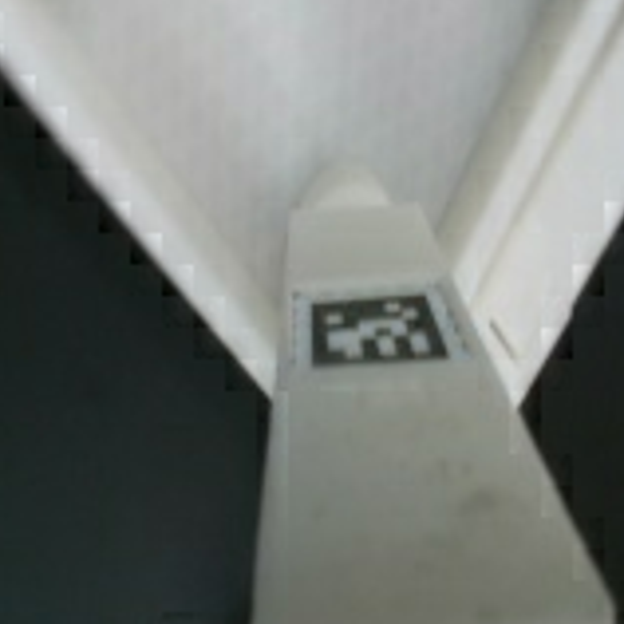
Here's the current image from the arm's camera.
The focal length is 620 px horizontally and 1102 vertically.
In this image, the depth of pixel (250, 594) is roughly 0.205 m.
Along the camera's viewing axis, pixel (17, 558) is 0.201 m out.
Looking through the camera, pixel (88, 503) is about 0.199 m away.
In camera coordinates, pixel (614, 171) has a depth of 0.158 m.
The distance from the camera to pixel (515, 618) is 0.060 m.
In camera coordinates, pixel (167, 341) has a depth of 0.191 m.
